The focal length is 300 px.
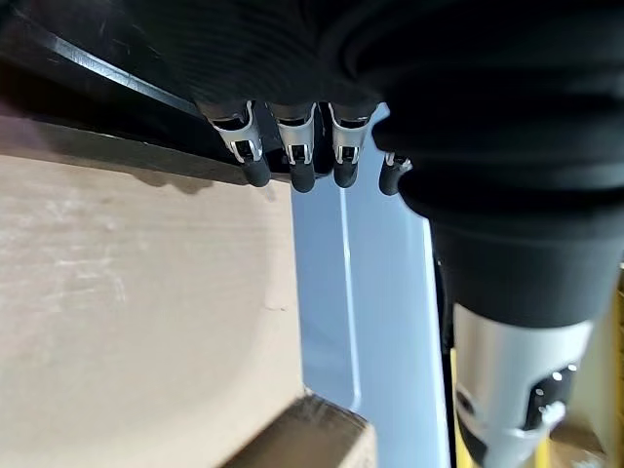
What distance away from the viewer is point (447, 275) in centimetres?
6.6

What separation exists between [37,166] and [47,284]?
0.04 meters

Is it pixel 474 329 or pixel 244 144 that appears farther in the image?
pixel 244 144

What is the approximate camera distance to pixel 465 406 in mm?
73

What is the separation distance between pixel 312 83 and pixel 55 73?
3.08 inches

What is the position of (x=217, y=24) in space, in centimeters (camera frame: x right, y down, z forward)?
(-2.0, -4.5, 6.1)

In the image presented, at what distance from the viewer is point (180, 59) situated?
0.07 metres

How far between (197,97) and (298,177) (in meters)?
0.08

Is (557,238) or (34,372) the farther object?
(34,372)

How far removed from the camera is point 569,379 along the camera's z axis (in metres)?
0.06

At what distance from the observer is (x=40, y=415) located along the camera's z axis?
0.301 ft

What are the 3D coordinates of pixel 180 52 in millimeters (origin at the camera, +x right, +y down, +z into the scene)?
(-31, -45, 69)

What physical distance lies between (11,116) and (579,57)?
134 mm

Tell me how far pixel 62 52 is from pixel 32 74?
1.2cm

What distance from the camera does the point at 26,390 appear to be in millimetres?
89

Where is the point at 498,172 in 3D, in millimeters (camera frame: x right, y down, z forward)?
(29, -13, 50)

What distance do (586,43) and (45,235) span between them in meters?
0.13

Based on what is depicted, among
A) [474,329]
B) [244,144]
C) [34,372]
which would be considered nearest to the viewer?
[474,329]

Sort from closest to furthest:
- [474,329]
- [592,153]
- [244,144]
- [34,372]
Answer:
[592,153] → [474,329] → [34,372] → [244,144]

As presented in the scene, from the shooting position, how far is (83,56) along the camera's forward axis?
0.292 feet

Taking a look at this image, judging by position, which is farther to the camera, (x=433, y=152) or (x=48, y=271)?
(x=48, y=271)

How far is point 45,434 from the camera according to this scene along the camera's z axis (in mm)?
93

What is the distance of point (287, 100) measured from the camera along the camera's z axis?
0.09 meters
